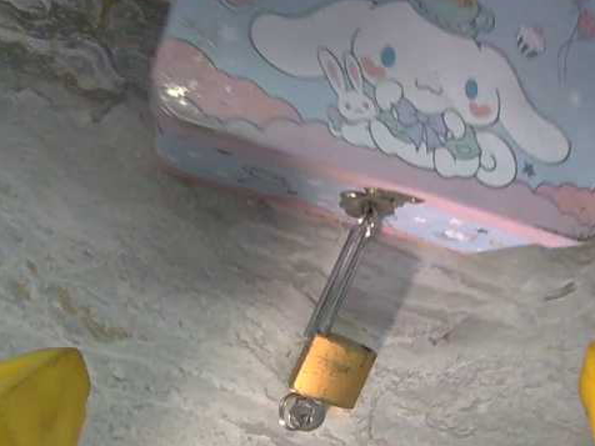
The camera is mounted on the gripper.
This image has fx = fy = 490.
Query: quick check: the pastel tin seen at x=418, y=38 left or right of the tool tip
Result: right
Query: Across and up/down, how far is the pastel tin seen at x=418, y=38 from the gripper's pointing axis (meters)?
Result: 0.032 to the right, then 0.044 up
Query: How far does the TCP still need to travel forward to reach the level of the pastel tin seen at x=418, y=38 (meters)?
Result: 0.115
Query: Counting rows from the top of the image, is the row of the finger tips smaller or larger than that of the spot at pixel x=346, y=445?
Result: smaller
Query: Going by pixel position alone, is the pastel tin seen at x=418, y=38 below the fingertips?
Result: no
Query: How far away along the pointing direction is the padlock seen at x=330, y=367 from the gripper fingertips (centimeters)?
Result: 8.0
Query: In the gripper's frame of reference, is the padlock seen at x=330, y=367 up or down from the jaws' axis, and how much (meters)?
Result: 0.081 down
